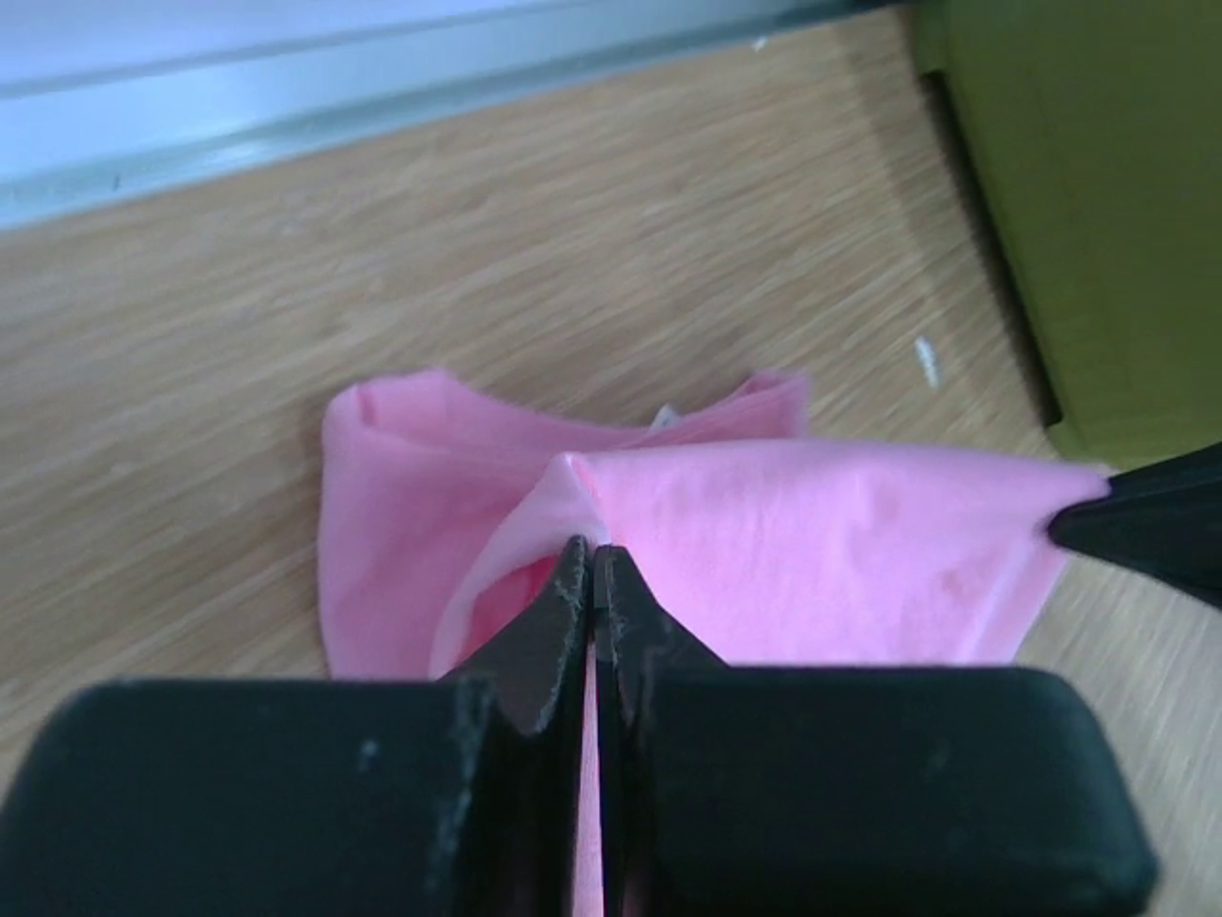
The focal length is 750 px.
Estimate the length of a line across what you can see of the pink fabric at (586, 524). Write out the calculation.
Actual size ≈ 21.3 cm
Endpoints: (321, 524), (1041, 524)
Size in pixels = 1041 - 321 = 720 px
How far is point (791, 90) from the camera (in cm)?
37.7
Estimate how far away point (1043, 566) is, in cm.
22.7
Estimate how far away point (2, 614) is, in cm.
17.7
